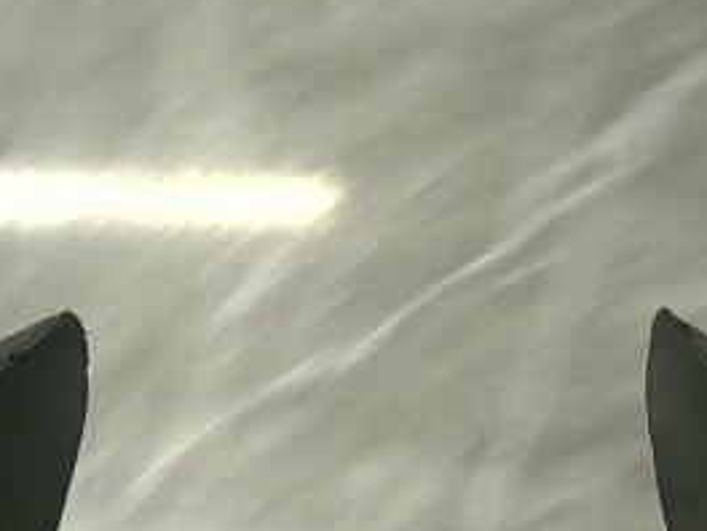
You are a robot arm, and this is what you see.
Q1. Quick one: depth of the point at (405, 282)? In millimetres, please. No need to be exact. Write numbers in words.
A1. Three hundred sixty-one millimetres.

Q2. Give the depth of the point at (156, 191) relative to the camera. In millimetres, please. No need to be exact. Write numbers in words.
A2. Three hundred seventy-four millimetres.

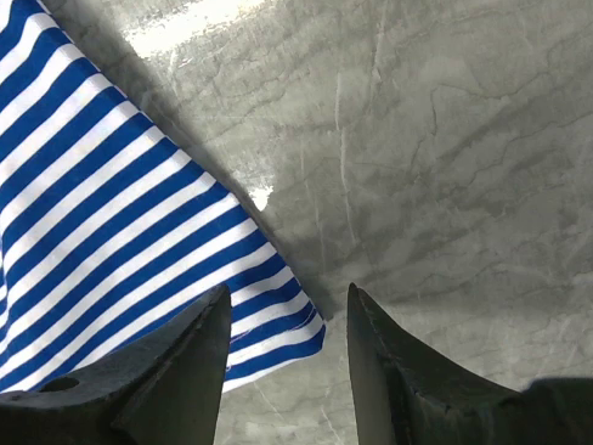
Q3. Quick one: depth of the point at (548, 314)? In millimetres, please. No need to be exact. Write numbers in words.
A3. One hundred forty-one millimetres.

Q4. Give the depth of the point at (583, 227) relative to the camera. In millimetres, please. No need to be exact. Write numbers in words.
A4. One hundred twenty-eight millimetres.

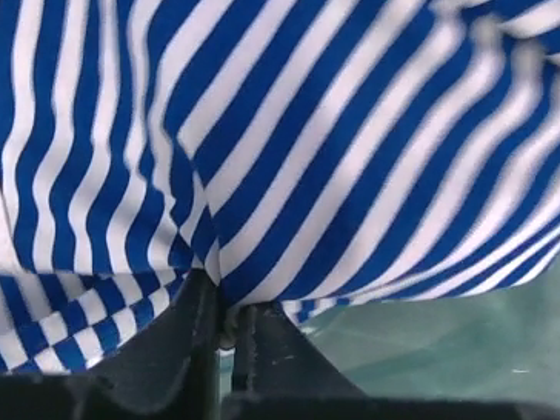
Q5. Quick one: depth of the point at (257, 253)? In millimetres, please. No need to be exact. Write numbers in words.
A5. One hundred forty-three millimetres.

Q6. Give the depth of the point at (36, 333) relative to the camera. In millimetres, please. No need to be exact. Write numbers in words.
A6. One hundred sixty-seven millimetres.

